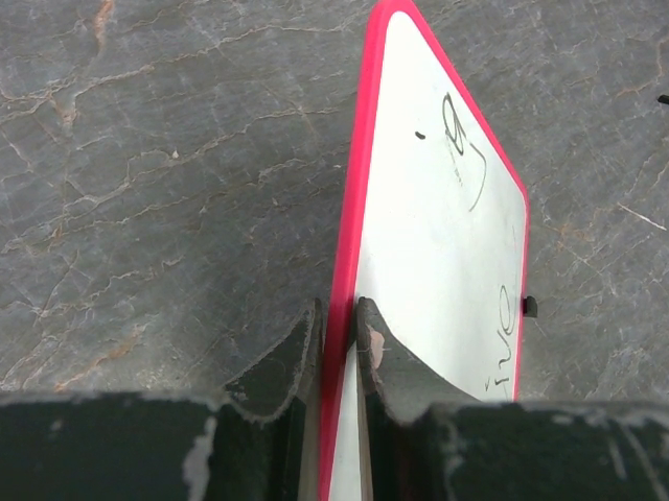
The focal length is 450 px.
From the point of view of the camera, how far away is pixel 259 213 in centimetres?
34.2

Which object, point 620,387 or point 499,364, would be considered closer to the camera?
point 499,364

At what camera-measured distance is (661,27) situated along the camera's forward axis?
1.623 ft

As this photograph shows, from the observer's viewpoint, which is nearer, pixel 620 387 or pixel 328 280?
pixel 328 280

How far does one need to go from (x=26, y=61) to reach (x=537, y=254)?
0.429 meters

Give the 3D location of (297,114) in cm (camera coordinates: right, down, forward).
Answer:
(-2.9, -10.8, 36.0)

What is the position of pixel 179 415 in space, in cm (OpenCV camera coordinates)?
(-1.2, 1.2, 3.4)

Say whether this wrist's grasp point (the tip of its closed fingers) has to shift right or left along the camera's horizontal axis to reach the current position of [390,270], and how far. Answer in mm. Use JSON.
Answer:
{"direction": "right", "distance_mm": 19}

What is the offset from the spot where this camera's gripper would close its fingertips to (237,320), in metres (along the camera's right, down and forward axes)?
(-0.072, 0.032, 0.179)

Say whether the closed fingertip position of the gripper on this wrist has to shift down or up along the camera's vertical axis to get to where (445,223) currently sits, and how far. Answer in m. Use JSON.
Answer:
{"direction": "up", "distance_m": 0.032}

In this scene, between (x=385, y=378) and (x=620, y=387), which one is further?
(x=620, y=387)

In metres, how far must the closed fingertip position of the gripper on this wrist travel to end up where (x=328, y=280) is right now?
0.202

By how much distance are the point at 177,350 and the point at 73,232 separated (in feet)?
0.345

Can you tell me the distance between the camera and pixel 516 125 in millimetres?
420

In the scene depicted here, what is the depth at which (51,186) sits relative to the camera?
1.000ft

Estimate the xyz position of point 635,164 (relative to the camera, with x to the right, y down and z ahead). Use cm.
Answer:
(31.2, -9.0, 45.7)

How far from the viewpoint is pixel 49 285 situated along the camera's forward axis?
29.8 centimetres

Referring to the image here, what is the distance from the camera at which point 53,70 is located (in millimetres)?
314

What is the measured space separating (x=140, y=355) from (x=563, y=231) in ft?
1.238

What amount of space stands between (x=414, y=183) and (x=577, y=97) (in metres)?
0.363

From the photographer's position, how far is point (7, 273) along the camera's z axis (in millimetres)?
292

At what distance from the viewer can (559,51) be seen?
0.447 meters

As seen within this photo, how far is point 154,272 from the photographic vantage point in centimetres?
31.6

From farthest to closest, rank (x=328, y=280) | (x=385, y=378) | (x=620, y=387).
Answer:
(x=620, y=387) → (x=328, y=280) → (x=385, y=378)

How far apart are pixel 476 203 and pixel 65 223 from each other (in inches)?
10.41

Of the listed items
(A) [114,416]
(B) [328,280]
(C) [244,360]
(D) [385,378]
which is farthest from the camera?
(B) [328,280]

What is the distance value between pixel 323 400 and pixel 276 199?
23.0 centimetres
